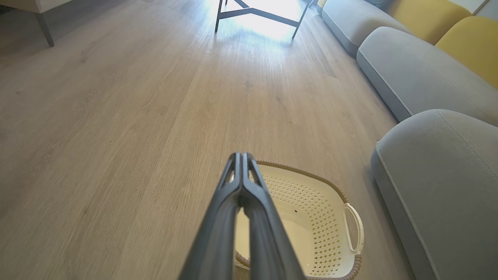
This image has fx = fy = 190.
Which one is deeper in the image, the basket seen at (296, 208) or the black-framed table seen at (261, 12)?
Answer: black-framed table
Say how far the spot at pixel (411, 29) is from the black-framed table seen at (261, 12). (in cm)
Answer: 144.6
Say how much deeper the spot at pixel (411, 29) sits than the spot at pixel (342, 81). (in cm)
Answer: 37.7
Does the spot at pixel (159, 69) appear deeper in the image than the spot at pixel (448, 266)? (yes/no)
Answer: Yes
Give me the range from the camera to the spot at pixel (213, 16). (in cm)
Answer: 147.5
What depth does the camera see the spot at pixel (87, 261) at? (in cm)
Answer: 39.1
